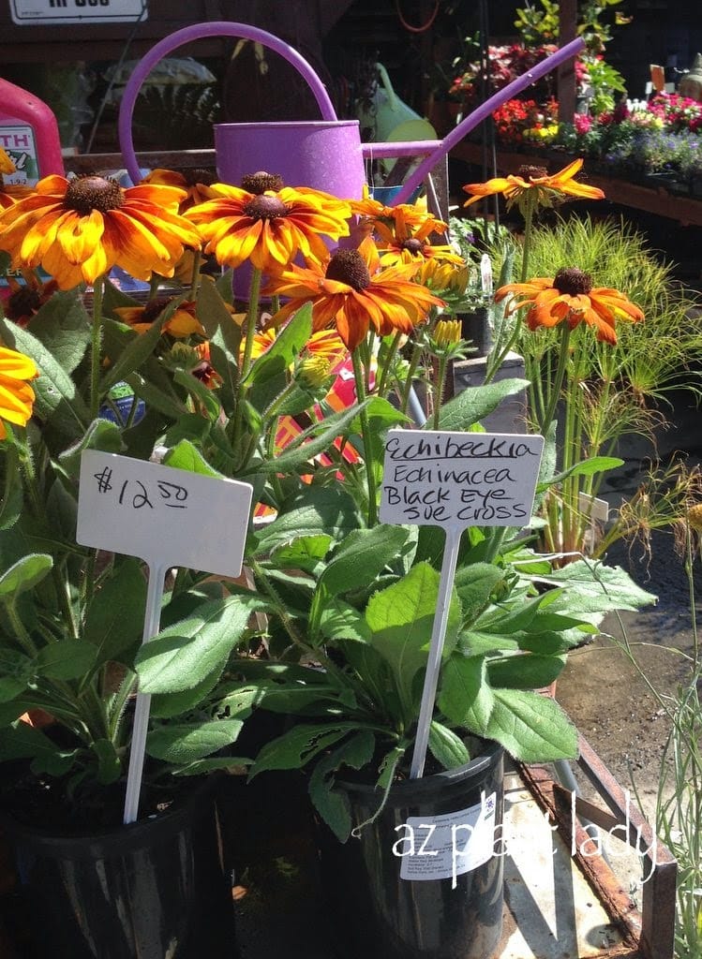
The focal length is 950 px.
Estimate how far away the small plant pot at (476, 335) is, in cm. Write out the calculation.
Edges: (476, 308), (484, 356)
Physical span: about 9.6 cm
Apparent span = sqrt((484 - 476)^2 + (356 - 308)^2) = 49 px
Distance from the camera = focal length * physical span / apparent span = 950 * 9.6 / 49 = 186.1 cm
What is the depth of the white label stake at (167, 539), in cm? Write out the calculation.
Edges: (175, 470), (123, 823)
Physical span: about 26.4 cm
Apparent span = sqrt((175 - 123)^2 + (823 - 470)^2) = 357 px
Distance from the camera = focal length * physical span / apparent span = 950 * 26.4 / 357 = 70.3 cm
